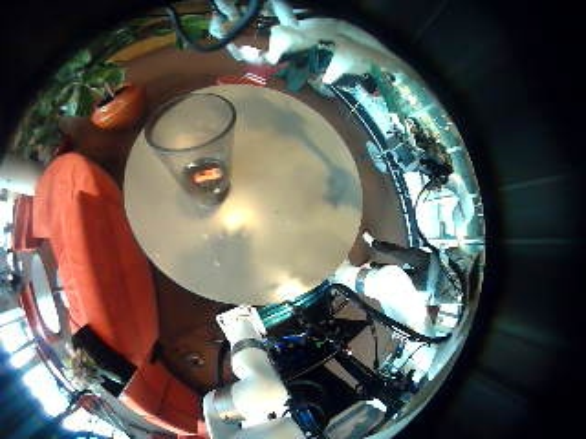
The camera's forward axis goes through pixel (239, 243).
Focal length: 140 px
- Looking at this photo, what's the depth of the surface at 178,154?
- The depth is 13.4 cm.
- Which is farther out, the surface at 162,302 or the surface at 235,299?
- My answer is the surface at 162,302.
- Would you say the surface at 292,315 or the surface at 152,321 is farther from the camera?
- The surface at 152,321 is further away.
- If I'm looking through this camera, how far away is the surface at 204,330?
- Roughly 107.6 cm.
